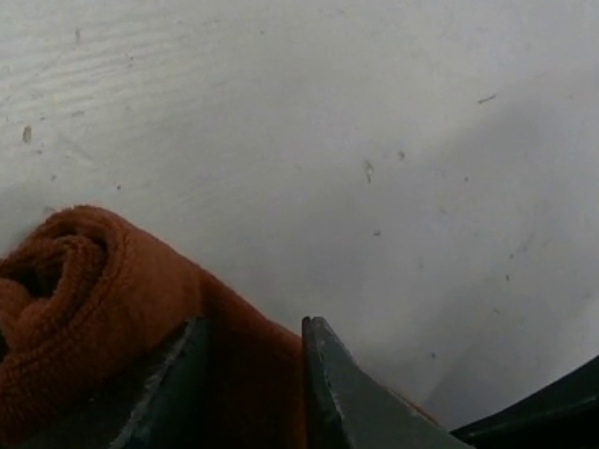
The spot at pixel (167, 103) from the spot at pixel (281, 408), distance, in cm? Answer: 8.2 cm.
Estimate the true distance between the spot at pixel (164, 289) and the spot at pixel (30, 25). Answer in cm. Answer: 6.9 cm.
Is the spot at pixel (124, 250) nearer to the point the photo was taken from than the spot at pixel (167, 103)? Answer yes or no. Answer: Yes.
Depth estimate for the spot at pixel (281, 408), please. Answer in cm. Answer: 15.7 cm.
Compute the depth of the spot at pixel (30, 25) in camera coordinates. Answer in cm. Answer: 14.5 cm.
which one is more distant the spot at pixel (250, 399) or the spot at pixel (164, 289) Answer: The spot at pixel (250, 399).
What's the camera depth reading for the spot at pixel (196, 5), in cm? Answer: 16.8 cm.
